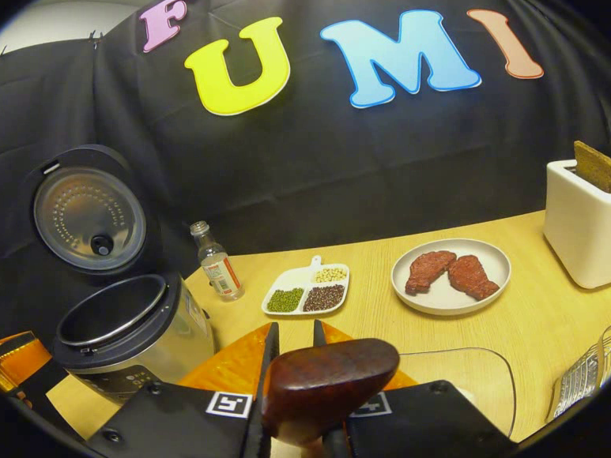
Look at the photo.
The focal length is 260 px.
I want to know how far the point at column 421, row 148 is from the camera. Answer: ~53.8 cm
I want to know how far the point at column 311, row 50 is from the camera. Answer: ~49.2 cm
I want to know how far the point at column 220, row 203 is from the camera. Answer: ~71.2 cm
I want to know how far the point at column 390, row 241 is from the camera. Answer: ~61.7 cm
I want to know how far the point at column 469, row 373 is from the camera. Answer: ~19.6 cm
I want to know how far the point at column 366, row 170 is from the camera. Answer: ~59.1 cm
